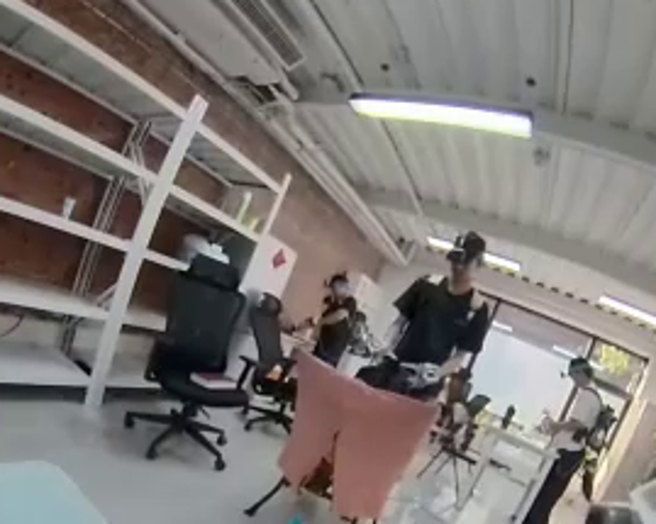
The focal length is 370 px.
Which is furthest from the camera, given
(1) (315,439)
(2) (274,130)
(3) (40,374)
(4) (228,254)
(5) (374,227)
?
(5) (374,227)

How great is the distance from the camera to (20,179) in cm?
189.2

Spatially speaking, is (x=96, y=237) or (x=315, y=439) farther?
(x=96, y=237)

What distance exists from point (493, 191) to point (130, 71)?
10.206ft

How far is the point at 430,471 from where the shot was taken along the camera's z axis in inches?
123.58

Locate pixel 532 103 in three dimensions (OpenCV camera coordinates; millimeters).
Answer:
(1294, -1100, 2320)

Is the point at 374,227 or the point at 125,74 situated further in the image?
the point at 374,227

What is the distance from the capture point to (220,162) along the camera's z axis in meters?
2.805

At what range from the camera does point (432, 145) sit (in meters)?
3.347

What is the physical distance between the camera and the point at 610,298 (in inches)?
140.27

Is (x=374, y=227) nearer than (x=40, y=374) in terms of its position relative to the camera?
No

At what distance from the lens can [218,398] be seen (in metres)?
1.749

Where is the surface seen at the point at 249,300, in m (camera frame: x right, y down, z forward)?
(-0.627, 0.297, 2.955)

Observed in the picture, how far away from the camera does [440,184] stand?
3.963 meters

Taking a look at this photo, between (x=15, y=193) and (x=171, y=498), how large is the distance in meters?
1.959

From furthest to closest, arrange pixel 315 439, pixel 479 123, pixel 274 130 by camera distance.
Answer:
pixel 274 130 → pixel 479 123 → pixel 315 439

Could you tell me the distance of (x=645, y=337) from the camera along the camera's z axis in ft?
12.815

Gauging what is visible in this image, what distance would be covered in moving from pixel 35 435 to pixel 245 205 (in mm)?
1986

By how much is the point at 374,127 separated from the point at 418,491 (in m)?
3.217

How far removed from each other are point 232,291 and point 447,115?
5.659ft

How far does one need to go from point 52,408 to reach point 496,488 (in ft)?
13.786

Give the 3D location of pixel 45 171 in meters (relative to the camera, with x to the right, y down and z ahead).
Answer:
(-1.671, -0.659, 2.011)

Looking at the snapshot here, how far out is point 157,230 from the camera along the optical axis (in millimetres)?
2701
